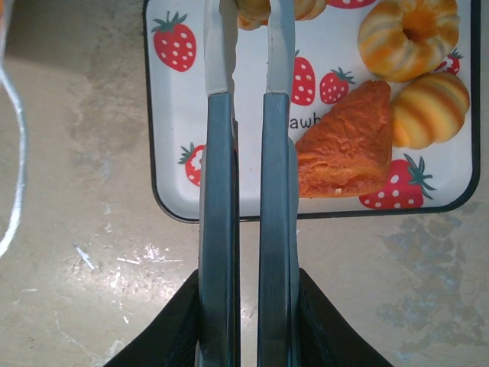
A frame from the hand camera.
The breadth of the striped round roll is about 7 centimetres.
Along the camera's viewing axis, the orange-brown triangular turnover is 28 centimetres out.
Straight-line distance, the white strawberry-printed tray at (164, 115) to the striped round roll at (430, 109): 27 centimetres.
